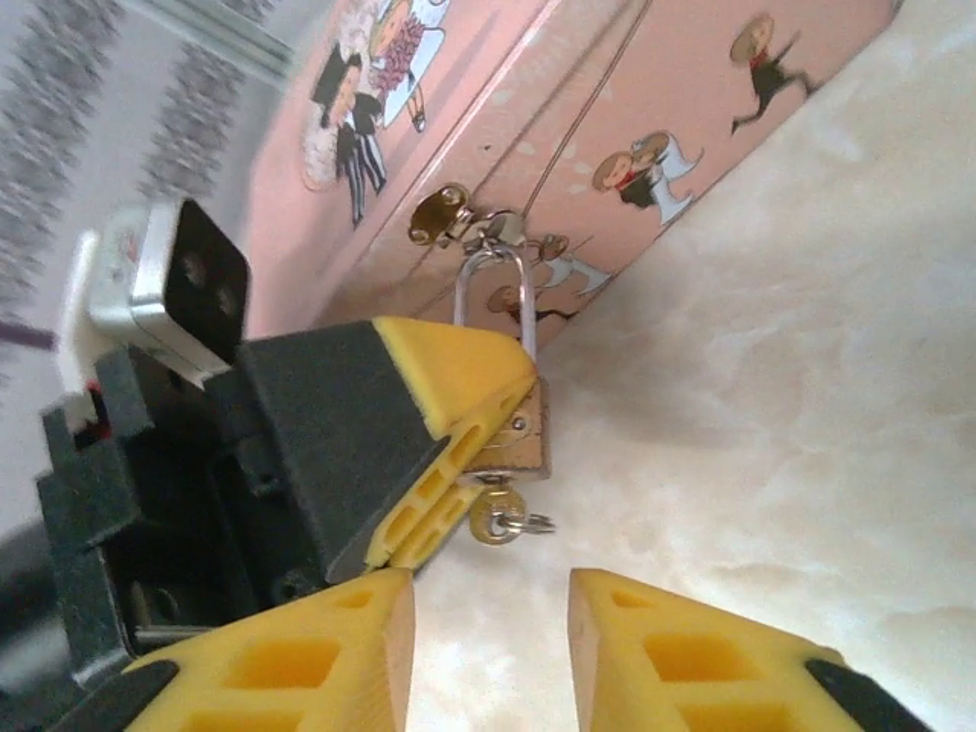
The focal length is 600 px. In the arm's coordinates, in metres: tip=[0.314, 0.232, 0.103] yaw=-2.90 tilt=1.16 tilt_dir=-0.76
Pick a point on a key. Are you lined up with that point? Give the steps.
Key: pixel (496, 520)
Spot straight below the gripper: (786, 613)
Error right in the image ≈ -0.038 m
Error up in the image ≈ 0.022 m
Image right, in the arm's axes = (cos(yaw), sin(yaw)) = (cos(-2.90), sin(-2.90)) = (-0.971, -0.239)
Image up, in the arm's axes = (-sin(yaw), cos(yaw)) = (0.239, -0.971)
Move = error right × image right + error up × image up = -0.038 × (-0.971, -0.239) + 0.022 × (0.239, -0.971) = (0.042, -0.012) m
Goal = tip + move = (0.314, 0.232) + (0.042, -0.012) = (0.356, 0.220) m
Distance to move = √(0.042² + (-0.012)²) = 0.044 m
Lined up (within 0.02 m)? 0.044 ≥ 0.02, so no
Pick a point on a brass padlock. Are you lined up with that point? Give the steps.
Brass padlock: pixel (519, 435)
Spot straight below the gripper: (786, 613)
Error right in the image ≈ -0.030 m
Error up in the image ≈ 0.042 m
Image right, in the arm's axes = (cos(yaw), sin(yaw)) = (cos(-2.90), sin(-2.90)) = (-0.971, -0.239)
Image up, in the arm's axes = (-sin(yaw), cos(yaw)) = (0.239, -0.971)
Move = error right × image right + error up × image up = -0.030 × (-0.971, -0.239) + 0.042 × (0.239, -0.971) = (0.039, -0.034) m
Goal = tip + move = (0.314, 0.232) + (0.039, -0.034) = (0.353, 0.198) m
Distance to move = √(0.039² + (-0.034)²) = 0.052 m
Lined up (within 0.02 m)? 0.052 ≥ 0.02, so no
